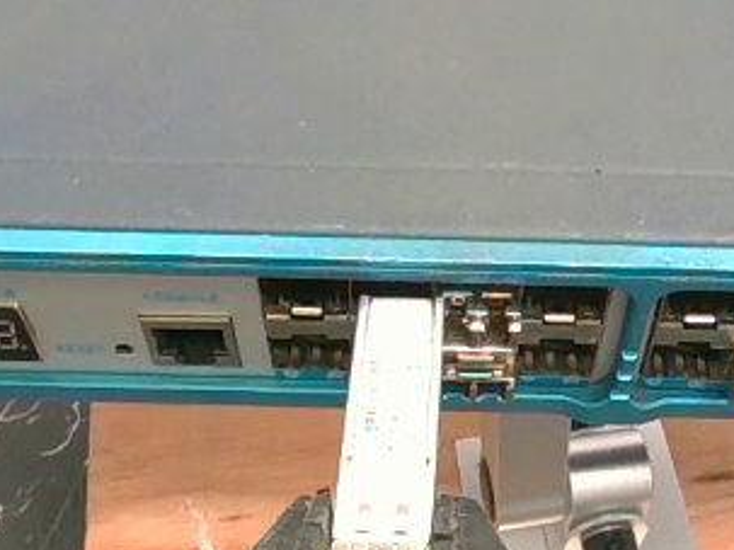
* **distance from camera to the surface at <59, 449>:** 51 cm
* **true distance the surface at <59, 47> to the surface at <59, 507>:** 34 cm
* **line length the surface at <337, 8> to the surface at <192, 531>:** 32 cm
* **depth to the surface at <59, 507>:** 49 cm
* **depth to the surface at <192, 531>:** 47 cm
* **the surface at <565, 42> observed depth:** 20 cm
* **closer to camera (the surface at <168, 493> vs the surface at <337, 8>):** the surface at <337, 8>
